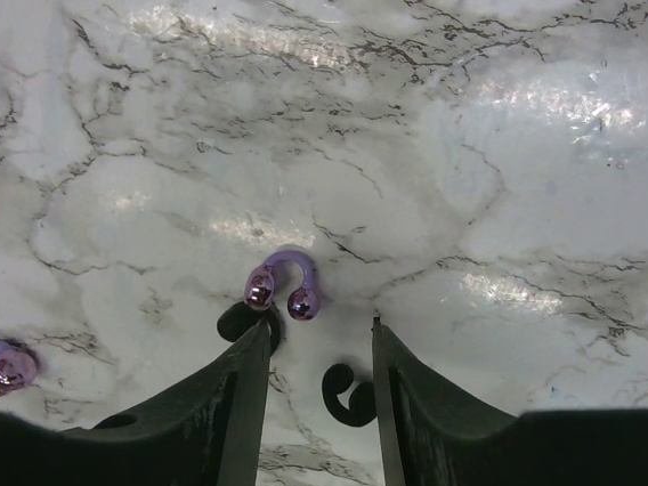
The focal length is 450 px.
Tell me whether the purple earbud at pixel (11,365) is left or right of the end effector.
left
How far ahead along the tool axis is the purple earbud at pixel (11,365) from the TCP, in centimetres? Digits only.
2.0
